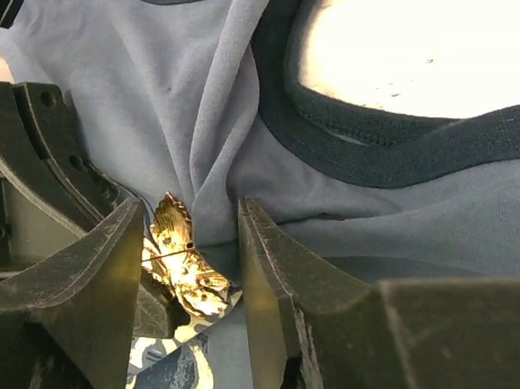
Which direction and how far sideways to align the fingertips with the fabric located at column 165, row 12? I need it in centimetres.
left 1.4

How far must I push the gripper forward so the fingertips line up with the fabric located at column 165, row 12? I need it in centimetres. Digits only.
11.1

